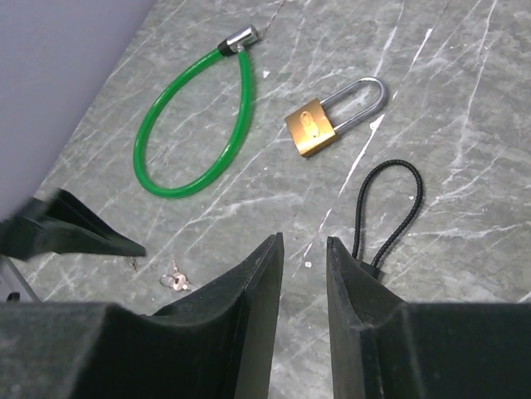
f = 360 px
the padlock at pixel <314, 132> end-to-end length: 11.5 cm
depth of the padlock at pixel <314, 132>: 39.5 cm
